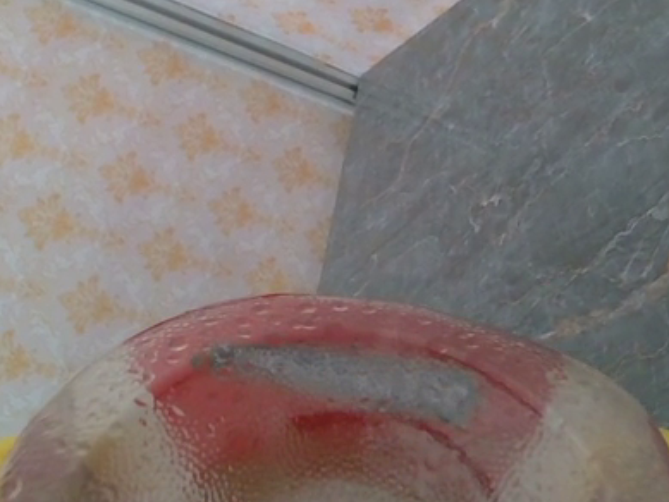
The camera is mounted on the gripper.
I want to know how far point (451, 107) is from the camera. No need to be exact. Its depth is about 57 cm.
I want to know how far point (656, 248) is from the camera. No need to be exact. Its depth is about 34 cm.
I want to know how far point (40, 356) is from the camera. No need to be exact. Its depth is about 68 cm.
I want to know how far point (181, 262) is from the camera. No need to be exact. Its depth is about 75 cm.
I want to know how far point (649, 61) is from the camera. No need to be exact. Its depth is about 37 cm.
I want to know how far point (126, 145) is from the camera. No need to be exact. Its depth is about 74 cm.
